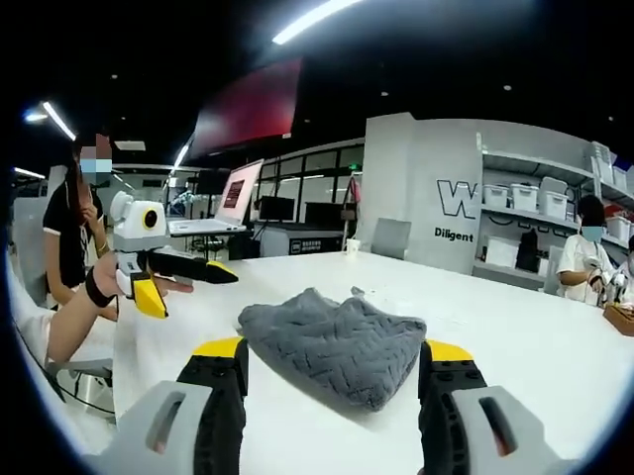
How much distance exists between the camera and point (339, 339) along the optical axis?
239 mm

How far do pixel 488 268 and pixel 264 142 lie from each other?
208.1 centimetres

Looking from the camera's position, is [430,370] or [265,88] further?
[265,88]

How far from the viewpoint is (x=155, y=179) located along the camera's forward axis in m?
3.963

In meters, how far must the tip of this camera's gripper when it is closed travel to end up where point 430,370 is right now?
0.062

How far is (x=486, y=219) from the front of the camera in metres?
1.976

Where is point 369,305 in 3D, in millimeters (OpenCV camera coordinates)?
(60, 88, 304)

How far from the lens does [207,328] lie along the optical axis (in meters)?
0.284

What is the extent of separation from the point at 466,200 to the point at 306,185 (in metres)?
3.295

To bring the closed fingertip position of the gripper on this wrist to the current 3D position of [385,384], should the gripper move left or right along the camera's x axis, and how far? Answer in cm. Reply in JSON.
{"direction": "right", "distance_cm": 4.3}

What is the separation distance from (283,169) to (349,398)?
5359 mm

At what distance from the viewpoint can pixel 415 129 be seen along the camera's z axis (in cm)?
244.4

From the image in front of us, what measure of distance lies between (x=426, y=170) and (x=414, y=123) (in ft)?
2.451

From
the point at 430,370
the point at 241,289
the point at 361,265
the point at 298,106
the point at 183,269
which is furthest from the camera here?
the point at 361,265

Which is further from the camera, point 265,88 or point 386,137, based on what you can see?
point 386,137

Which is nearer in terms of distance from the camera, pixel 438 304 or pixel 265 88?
pixel 438 304

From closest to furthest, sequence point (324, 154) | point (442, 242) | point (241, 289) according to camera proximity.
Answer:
point (241, 289) → point (442, 242) → point (324, 154)

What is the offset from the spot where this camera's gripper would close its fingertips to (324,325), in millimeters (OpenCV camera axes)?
(-17, 46, 132)

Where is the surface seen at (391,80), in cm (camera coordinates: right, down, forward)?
(71.9, -190.9, 175.3)

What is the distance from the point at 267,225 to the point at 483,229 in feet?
9.098

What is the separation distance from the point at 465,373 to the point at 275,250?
98.23 inches

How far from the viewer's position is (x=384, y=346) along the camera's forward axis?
0.221 meters

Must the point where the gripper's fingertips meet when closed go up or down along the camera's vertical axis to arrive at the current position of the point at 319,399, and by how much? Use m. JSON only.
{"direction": "down", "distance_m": 0.112}

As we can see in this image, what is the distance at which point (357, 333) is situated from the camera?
25.3 cm

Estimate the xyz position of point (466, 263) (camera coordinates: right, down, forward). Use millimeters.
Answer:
(1707, 207, 2205)

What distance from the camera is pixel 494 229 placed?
1.917 meters

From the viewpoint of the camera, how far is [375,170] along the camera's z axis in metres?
2.699
